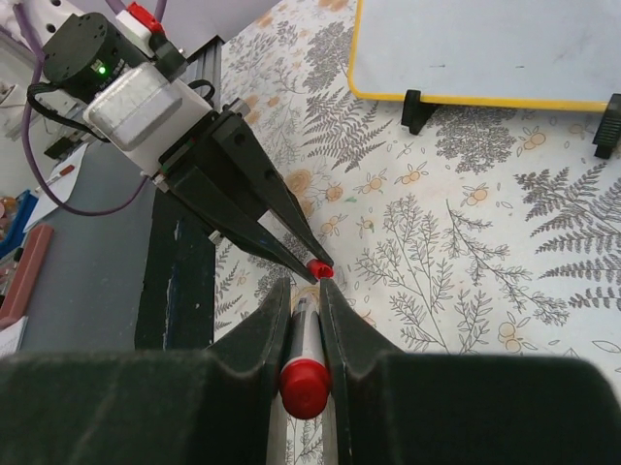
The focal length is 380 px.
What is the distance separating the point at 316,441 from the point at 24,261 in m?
0.70

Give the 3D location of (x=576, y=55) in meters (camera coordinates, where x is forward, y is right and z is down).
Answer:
(0.248, 0.175, -0.119)

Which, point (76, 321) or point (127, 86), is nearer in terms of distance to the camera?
point (127, 86)

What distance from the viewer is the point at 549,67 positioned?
0.26 meters

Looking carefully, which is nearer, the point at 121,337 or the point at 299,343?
the point at 299,343

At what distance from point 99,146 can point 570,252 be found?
3.018 ft

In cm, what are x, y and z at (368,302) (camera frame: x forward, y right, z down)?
(29.6, 4.5, 5.1)

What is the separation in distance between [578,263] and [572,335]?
46 mm

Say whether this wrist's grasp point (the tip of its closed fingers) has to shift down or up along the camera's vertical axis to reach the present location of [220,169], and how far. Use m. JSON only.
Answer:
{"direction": "up", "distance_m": 0.065}

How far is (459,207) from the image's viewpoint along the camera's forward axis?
0.962 ft

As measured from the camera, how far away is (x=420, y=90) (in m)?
0.34

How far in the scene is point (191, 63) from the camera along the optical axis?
784mm

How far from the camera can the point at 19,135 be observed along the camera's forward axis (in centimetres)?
131.9

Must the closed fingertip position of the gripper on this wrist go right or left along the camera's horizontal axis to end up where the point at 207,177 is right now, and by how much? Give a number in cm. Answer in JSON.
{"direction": "left", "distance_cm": 6.4}

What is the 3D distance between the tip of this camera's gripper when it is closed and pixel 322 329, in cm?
4.2

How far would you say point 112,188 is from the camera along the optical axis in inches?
27.40

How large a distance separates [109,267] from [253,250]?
359 millimetres

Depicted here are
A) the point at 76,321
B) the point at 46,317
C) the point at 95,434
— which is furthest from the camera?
the point at 46,317

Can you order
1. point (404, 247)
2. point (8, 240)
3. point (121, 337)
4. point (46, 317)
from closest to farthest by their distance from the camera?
point (404, 247) → point (121, 337) → point (46, 317) → point (8, 240)

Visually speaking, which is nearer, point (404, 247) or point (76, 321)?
point (404, 247)

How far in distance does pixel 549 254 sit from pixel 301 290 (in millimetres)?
191

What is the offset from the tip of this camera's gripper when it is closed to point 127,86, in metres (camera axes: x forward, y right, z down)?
(0.035, -0.088, -0.093)

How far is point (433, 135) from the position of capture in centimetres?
34.2

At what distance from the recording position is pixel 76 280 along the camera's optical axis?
0.59 meters

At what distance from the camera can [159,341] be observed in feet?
1.35

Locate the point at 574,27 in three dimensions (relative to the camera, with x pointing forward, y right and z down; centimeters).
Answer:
(24.8, 17.4, -13.8)

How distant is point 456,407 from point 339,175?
1.180ft
